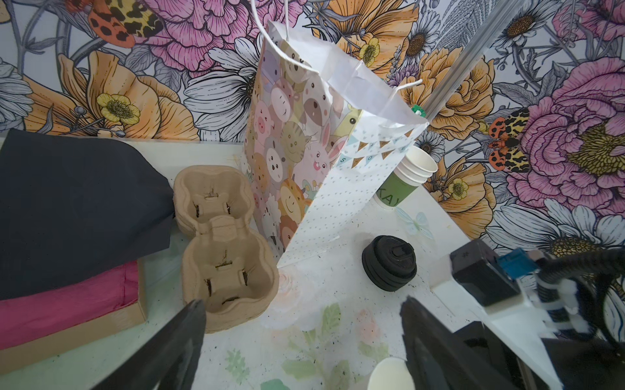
If the gripper moved a little to the left in this view, would it get closer to the tan pulp cup carrier?
a. no
b. yes
-> b
If the gripper sweeps from the far right of the camera view to the far left, does it pass the tan pulp cup carrier before or after passing its current position?
a. after
b. before
-> a
